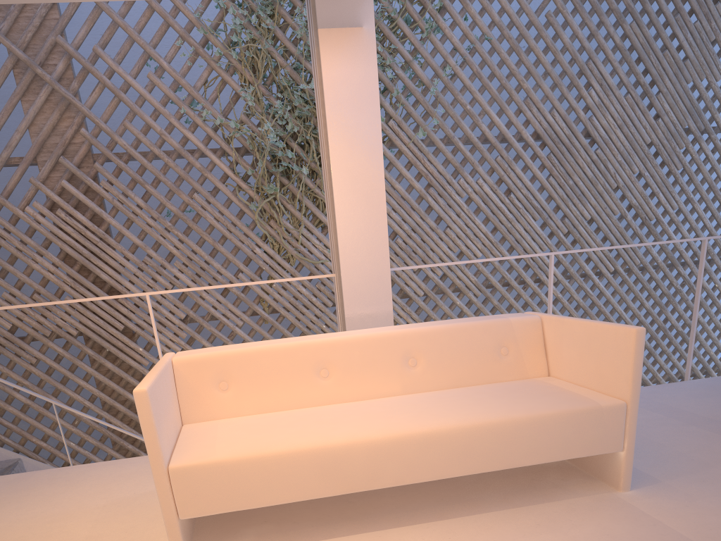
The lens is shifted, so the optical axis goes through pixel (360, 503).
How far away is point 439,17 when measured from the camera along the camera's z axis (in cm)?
292

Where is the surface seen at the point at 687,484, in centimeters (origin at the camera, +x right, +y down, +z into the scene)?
(72, -4, 128)

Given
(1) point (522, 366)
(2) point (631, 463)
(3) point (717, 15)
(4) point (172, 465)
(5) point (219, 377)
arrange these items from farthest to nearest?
(3) point (717, 15) > (1) point (522, 366) > (5) point (219, 377) > (2) point (631, 463) > (4) point (172, 465)

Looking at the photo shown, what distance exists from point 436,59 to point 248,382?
4.05 meters

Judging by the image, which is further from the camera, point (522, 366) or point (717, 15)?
point (717, 15)

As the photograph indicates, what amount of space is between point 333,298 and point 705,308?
2.68 meters

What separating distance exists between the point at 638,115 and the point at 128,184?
9.58ft

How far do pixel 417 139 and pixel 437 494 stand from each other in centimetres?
259

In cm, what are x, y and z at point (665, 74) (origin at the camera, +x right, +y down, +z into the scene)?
(177, -249, 337)

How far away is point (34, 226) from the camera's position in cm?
272

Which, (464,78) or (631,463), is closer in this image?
(631,463)

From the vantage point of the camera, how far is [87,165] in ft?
9.10

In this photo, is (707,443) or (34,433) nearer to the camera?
(707,443)

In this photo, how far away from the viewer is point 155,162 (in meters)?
4.02

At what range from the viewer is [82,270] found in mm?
2914

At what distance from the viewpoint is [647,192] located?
4745 mm

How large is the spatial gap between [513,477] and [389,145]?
2.53 metres

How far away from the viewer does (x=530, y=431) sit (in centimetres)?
117

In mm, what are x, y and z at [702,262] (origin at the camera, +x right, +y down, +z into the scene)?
(1184, -835, 2007)

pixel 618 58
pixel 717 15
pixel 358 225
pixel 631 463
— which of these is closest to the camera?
pixel 631 463

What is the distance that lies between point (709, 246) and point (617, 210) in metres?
0.80

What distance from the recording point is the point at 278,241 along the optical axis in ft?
10.0

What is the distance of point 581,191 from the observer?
11.4 ft
